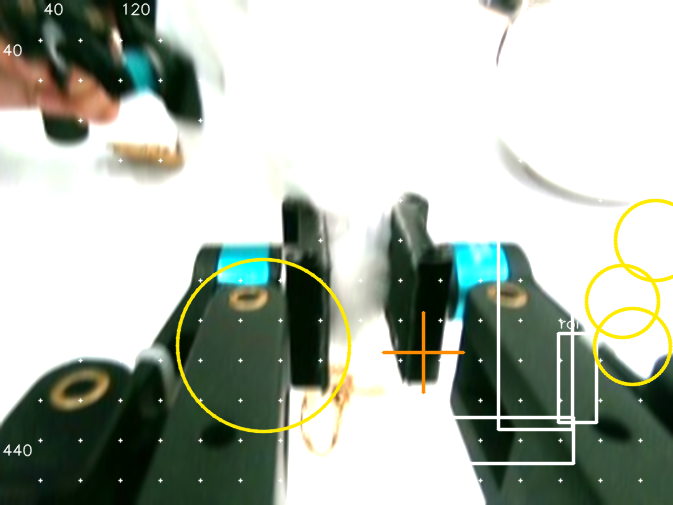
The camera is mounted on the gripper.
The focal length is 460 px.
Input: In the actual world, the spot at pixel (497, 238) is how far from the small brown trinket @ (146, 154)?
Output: Straight line: 225 mm.
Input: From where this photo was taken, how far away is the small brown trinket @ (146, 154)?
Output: It's about 295 mm away.
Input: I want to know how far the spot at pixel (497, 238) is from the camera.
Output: That's 254 mm.
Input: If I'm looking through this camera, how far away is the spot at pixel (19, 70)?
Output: The spot at pixel (19, 70) sits about 214 mm away.
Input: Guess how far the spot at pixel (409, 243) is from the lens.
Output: It's roughly 95 mm from the lens.
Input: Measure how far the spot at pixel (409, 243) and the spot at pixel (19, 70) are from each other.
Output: Best guess: 224 mm.
